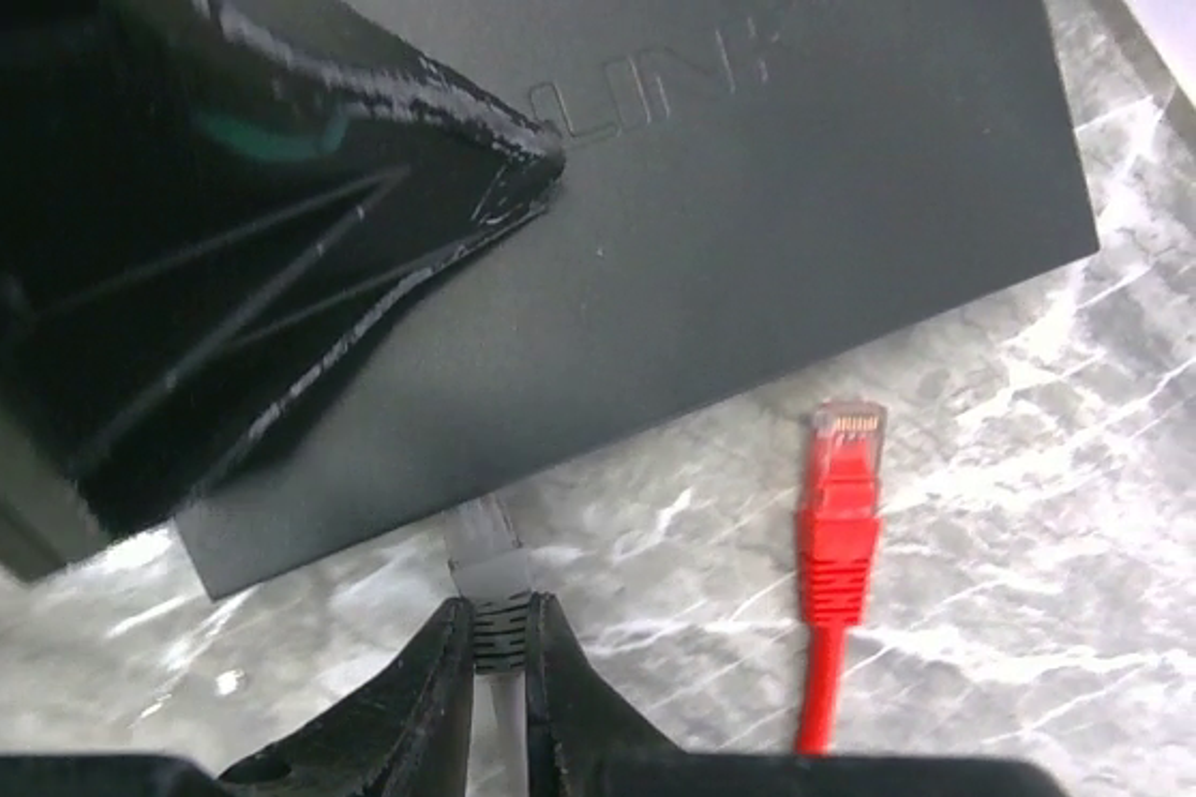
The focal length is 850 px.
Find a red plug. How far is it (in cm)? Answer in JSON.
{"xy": [836, 519], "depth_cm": 15.6}
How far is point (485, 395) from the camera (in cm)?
12.9
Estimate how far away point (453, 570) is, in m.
0.15
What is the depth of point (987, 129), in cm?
13.5
